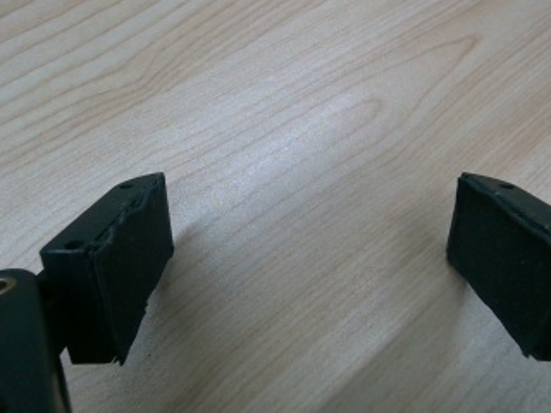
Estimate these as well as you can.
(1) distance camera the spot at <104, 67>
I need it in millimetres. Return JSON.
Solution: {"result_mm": 132}
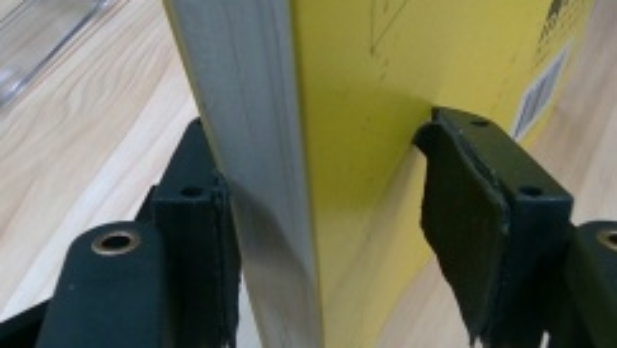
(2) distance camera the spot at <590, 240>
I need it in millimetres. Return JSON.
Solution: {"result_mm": 73}
